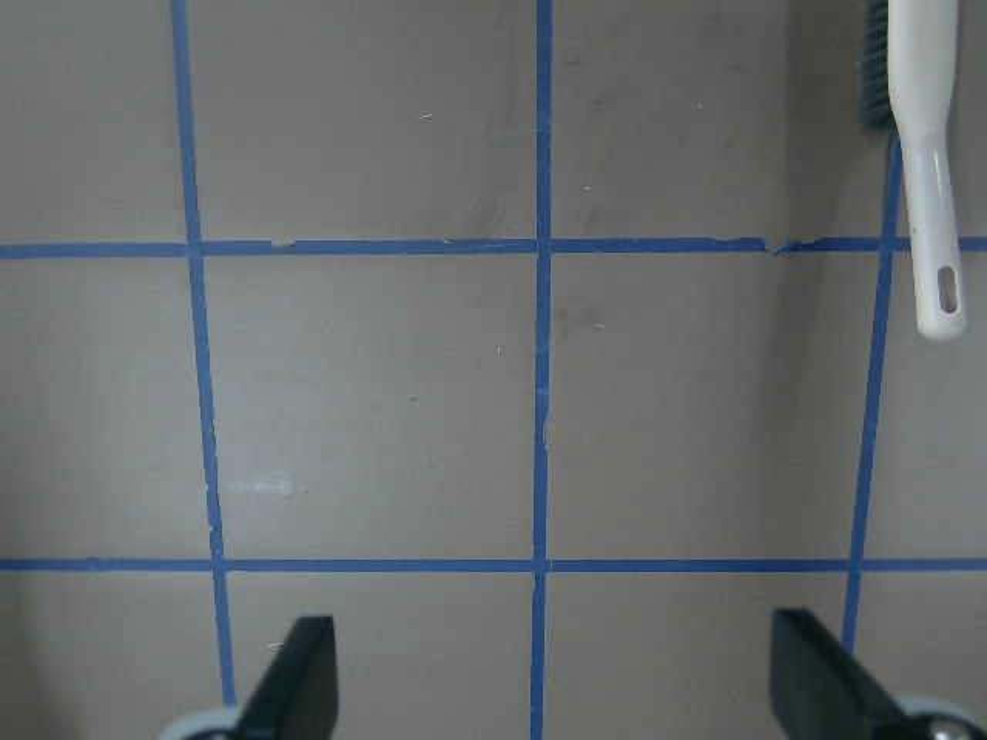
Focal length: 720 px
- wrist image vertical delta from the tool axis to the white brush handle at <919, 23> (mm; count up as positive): 234
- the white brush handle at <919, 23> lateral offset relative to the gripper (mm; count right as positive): 233
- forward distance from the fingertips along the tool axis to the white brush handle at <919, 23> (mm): 284
